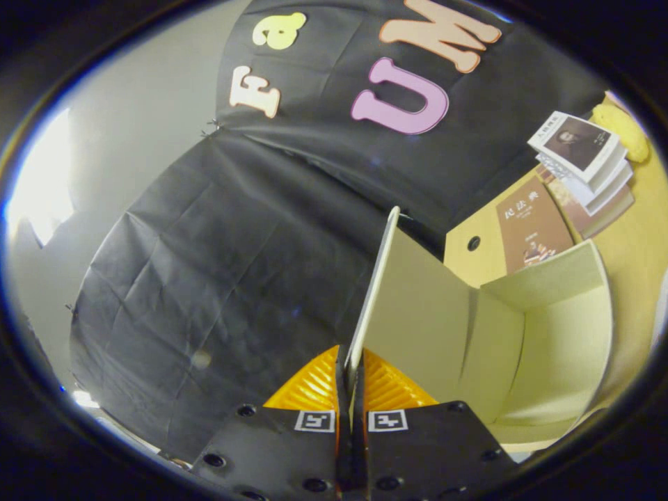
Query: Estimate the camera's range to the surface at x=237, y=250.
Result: Around 76.4 cm.
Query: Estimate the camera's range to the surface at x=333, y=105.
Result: Around 68.1 cm.
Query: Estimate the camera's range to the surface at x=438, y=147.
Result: Around 65.7 cm.
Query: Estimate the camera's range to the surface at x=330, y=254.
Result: Around 83.2 cm.
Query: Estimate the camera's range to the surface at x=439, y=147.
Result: Around 65.5 cm.
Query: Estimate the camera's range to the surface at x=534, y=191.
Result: Around 37.9 cm.
